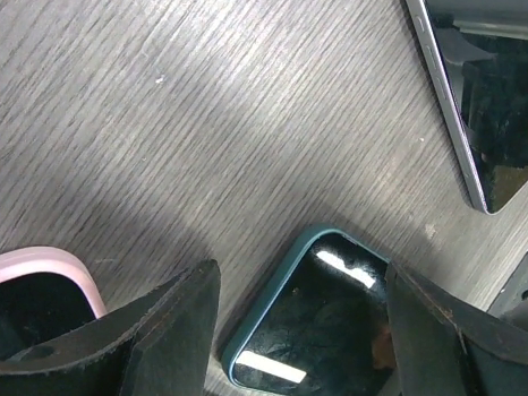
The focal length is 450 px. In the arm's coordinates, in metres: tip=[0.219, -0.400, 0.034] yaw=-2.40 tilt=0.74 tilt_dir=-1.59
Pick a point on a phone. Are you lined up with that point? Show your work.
Phone: pixel (313, 341)
Where the gripper would land if it went straight down: (272, 246)
Gap right in the image ≈ 0.012 m
Gap up in the image ≈ -0.043 m
Image right, in the arm's axes = (cos(yaw), sin(yaw)) = (cos(-2.40), sin(-2.40)) = (-0.737, -0.675)
Image up, in the arm's axes = (-sin(yaw), cos(yaw)) = (0.675, -0.737)
Move = gap right * image right + gap up * image up = 0.012 * (-0.737, -0.675) + (-0.043) * (0.675, -0.737) = (-0.038, 0.024) m
New position = tip + move = (0.219, -0.400) + (-0.038, 0.024) = (0.181, -0.376) m
Length of the move = sqrt((-0.038)^2 + 0.024^2) = 0.045 m
Lined up (within 0.02 m)? 0.045 >= 0.02, so no
